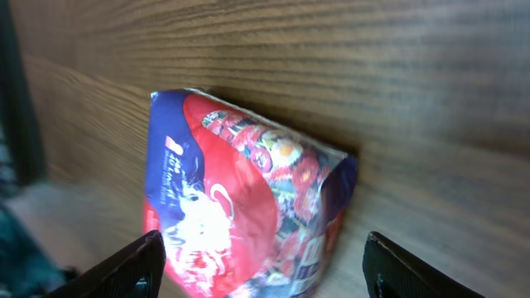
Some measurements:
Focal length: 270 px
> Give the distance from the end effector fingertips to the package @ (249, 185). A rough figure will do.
About 3 centimeters from the package @ (249, 185).
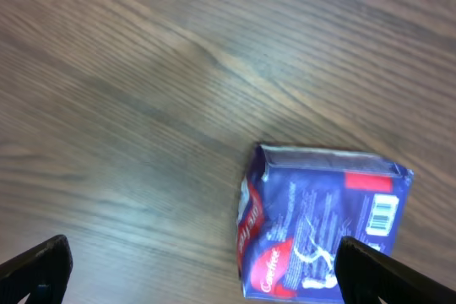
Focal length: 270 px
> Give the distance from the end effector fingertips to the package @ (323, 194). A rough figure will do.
About 15 centimeters from the package @ (323, 194).
